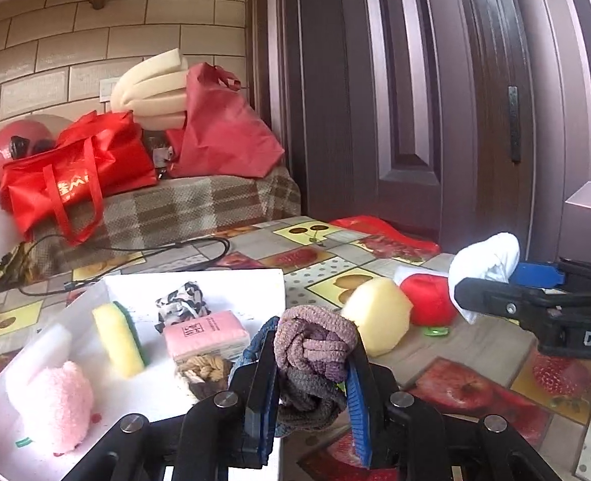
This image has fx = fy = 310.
[request] Is the spot near [315, 366] less than 4.1 cm away from where the picture was taken? Reply YES or NO.
[reply] NO
[request] How distant is the white tray near [136, 393] from the spot near [315, 366] (centimetres)?
[reply] 20.6
[request] How much more distant than the counter near [475, 393] is pixel [216, 85] (centimetres)?
[reply] 54.7
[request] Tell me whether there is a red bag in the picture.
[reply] Yes, there is.
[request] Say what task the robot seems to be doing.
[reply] Sorting small items into a container
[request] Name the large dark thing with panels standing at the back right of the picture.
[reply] A cabinet door
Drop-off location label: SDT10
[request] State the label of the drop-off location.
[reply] The drop-off location is labelled SDT10.
[request] Camera-to-pixel [406, 263] range (centimetres)?
[reply] 45.1
